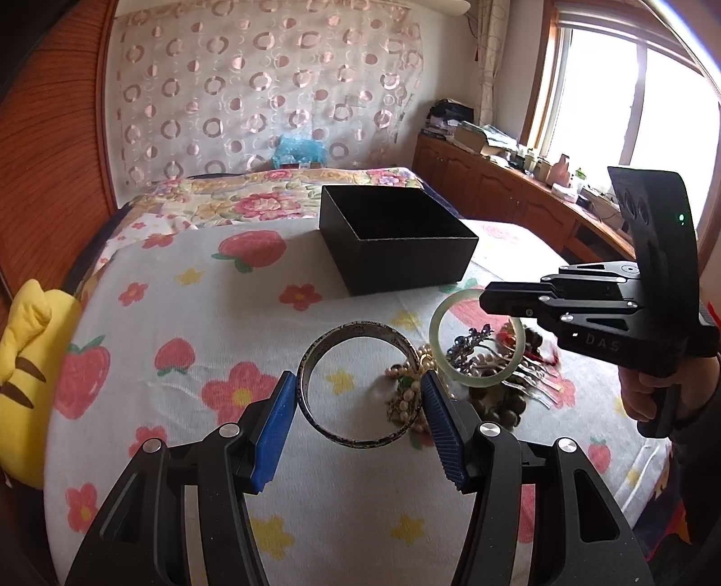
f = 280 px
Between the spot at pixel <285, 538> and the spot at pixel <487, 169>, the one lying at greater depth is the spot at pixel <487, 169>.
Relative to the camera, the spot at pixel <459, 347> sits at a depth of 0.204 m.
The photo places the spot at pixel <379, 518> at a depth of 0.118 m.
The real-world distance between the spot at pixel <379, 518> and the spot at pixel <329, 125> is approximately 2.185 m.
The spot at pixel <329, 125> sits 1.733 m from the camera.
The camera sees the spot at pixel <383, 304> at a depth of 0.244 m.
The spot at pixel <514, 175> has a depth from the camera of 1.270 m.
